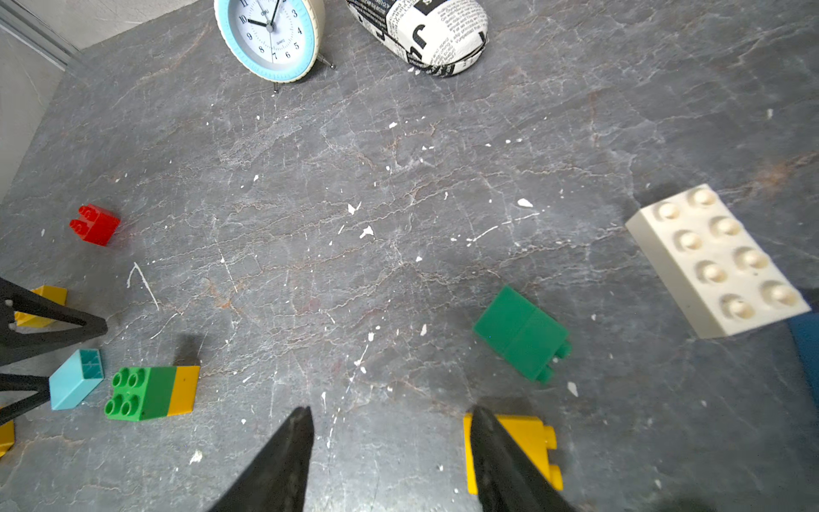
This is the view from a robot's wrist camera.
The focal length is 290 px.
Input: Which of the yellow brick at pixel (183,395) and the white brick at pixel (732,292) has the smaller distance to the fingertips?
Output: The white brick is nearer.
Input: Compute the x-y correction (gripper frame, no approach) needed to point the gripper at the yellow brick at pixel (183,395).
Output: You'd move 0.159 m left and 0.096 m down.
